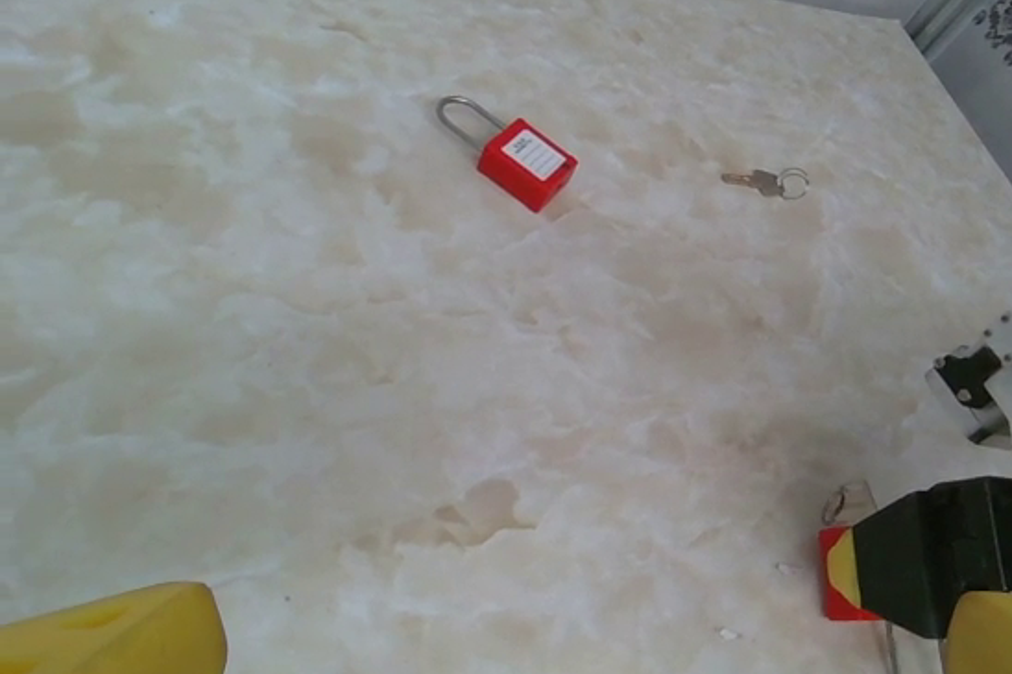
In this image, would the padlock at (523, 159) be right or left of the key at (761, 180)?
Left.
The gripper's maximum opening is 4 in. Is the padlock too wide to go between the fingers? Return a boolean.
False
